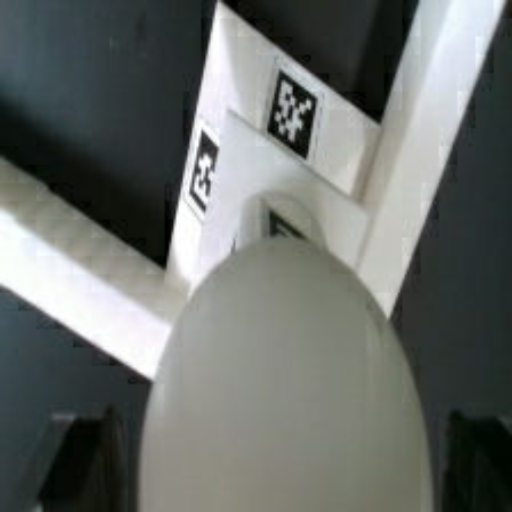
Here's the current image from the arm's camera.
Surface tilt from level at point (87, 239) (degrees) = 90 deg
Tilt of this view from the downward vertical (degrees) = 22 deg
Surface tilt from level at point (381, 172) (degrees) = 89 deg
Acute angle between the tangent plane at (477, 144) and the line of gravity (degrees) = 90 deg
